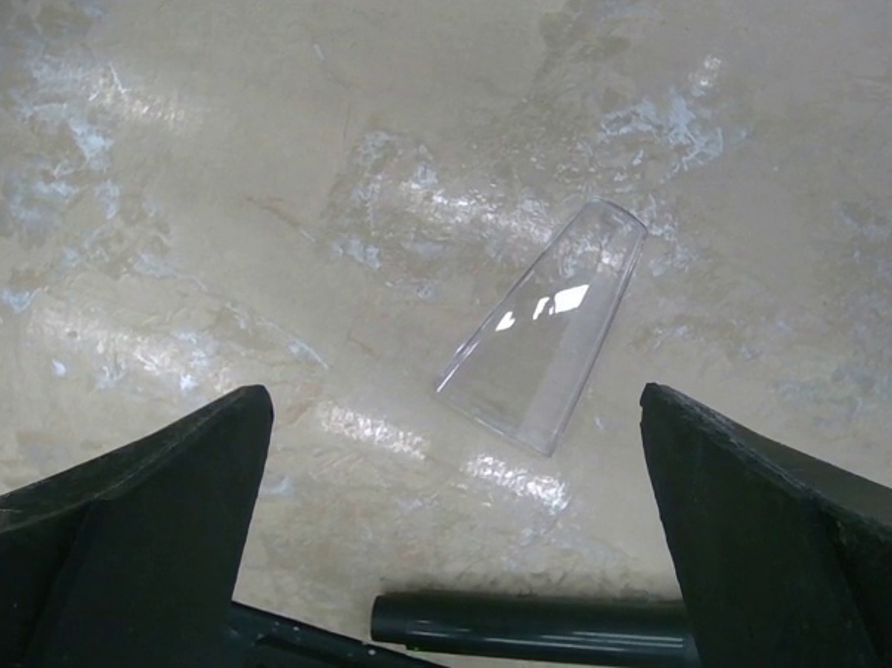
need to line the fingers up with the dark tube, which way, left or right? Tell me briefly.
I'd say right.
